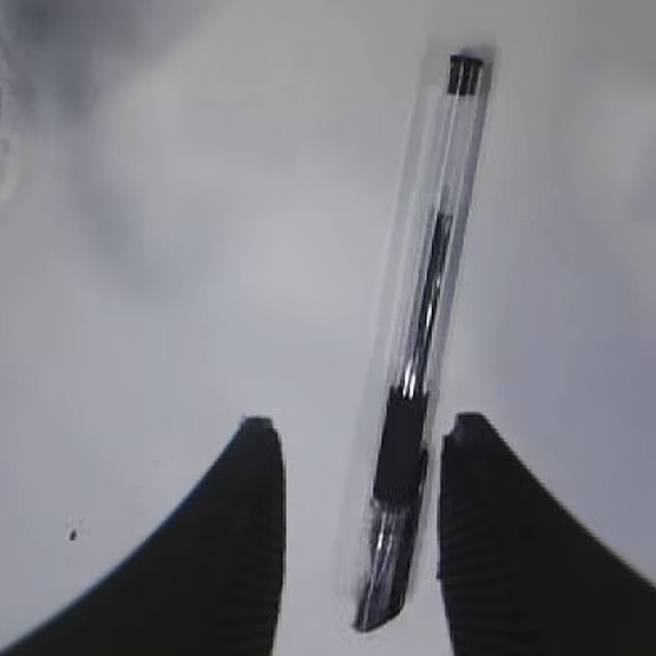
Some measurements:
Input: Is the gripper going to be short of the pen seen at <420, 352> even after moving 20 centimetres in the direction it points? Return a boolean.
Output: false
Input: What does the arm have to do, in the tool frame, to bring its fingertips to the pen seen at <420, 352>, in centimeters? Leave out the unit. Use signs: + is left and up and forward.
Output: (-1.8, -3.4, 8.3)
